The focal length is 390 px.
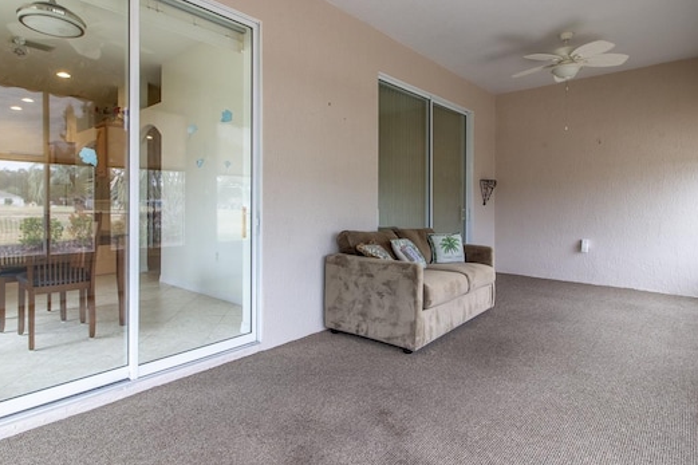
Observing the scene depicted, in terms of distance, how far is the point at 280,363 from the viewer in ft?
9.10

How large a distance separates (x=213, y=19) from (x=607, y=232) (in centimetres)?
562

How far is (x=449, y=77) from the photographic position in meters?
5.37

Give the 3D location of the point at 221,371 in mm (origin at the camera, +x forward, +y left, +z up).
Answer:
(2616, 870, -942)

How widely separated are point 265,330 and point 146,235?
3.76ft

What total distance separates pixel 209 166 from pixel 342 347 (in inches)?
74.7

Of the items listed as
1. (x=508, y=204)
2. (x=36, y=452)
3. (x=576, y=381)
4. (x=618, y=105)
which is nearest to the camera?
(x=36, y=452)

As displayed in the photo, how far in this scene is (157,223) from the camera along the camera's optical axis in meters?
2.79

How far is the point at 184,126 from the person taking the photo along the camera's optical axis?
3.31 meters

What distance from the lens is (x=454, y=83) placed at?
5.50 meters

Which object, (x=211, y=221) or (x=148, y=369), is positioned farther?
(x=211, y=221)

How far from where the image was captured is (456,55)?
481 centimetres

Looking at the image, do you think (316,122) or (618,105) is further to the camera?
(618,105)

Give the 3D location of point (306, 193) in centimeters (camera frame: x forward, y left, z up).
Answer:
(333, 38, 34)

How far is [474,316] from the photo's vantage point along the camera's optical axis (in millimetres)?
3921

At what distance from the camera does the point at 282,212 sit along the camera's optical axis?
313 cm

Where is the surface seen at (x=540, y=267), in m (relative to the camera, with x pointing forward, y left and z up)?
(6.24, -2.95, -0.53)

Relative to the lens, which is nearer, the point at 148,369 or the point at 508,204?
the point at 148,369

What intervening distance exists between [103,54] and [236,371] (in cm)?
223

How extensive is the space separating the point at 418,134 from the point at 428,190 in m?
0.75

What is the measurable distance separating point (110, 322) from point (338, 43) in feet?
9.82

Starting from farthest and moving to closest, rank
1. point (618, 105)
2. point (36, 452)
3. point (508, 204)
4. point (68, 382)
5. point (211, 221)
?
point (508, 204), point (618, 105), point (211, 221), point (68, 382), point (36, 452)

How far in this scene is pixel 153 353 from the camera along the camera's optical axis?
2517mm
